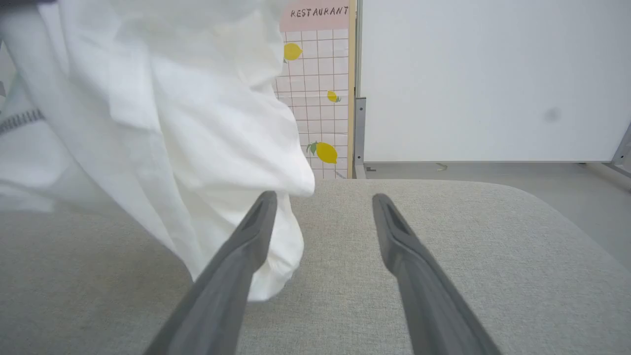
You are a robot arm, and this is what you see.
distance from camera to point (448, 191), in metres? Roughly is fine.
The depth is 0.40 metres.
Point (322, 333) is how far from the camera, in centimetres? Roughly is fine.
It's about 21 centimetres away.
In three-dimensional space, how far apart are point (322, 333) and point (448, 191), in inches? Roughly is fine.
roughly 12 inches
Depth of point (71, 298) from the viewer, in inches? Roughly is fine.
Estimated at 10 inches.
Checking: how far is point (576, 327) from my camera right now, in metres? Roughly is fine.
That's 0.20 metres.
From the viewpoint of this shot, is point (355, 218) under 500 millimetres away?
Yes.
